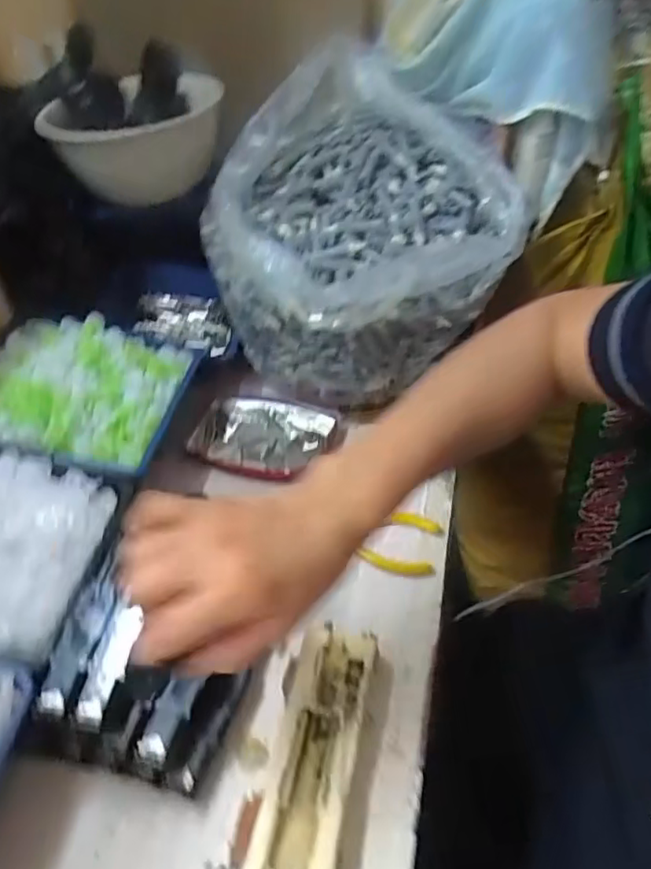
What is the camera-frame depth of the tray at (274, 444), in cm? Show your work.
Opposite edges: (196, 425), (332, 450)
Physical size across the view ≈ 11.9 cm
Size in the image = √((332 - 196)² + (450 - 425)²) = 138 px
Focal length ≈ 630 px
Depth = focal length × physical size / size in the image = 630 × 11.9 / 138 = 54.3 cm
